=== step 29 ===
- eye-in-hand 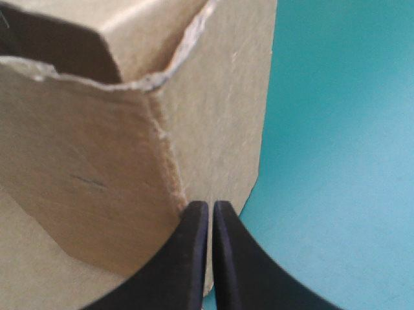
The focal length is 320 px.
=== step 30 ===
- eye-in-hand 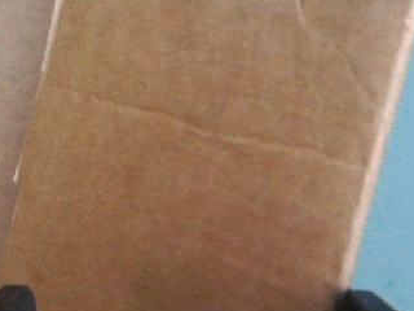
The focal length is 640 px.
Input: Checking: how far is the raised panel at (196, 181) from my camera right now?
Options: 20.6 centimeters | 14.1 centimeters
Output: 14.1 centimeters
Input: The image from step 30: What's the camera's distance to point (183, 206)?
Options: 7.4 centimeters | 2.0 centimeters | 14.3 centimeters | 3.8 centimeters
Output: 14.3 centimeters
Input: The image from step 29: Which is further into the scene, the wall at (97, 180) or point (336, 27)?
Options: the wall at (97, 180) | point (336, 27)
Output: point (336, 27)
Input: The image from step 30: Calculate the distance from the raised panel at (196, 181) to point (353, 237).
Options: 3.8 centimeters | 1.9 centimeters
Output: 3.8 centimeters
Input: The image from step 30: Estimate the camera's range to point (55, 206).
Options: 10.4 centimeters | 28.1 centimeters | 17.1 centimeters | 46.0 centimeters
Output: 17.1 centimeters
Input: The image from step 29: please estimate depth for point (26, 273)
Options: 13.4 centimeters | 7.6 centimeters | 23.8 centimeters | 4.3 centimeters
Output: 23.8 centimeters
